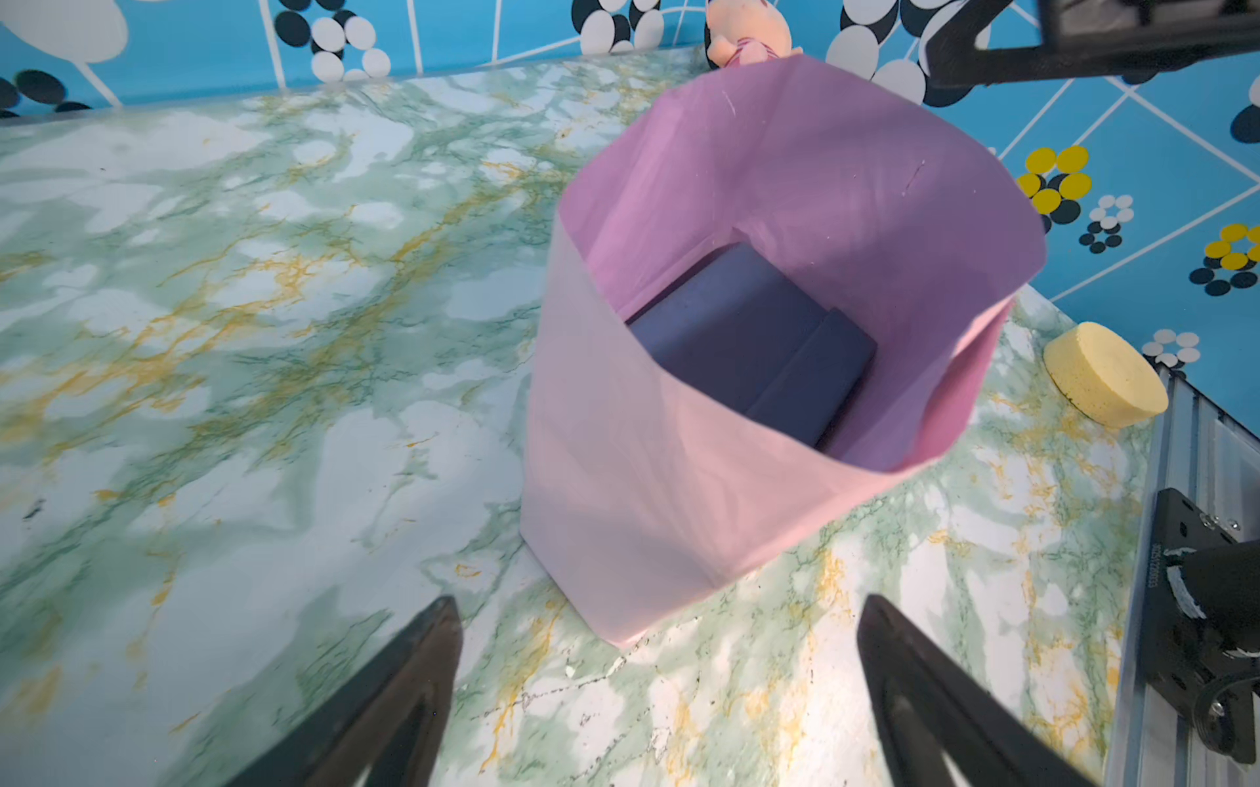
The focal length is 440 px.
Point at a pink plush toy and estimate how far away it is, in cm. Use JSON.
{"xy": [750, 34], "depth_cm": 51.8}
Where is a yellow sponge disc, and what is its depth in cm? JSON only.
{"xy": [1104, 375], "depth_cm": 42.3}
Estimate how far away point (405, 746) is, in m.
0.07
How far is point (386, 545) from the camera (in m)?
0.22
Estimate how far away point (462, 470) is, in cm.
24.5
